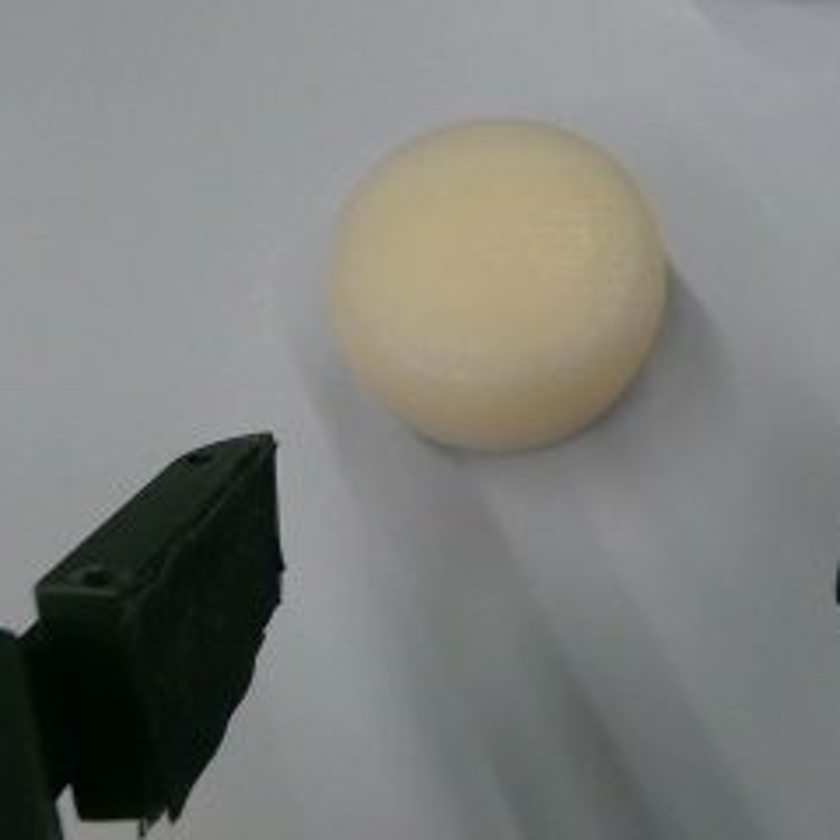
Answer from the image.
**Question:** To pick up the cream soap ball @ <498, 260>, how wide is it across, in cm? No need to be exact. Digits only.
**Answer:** 6

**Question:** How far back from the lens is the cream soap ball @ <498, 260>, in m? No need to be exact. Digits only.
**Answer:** 0.14

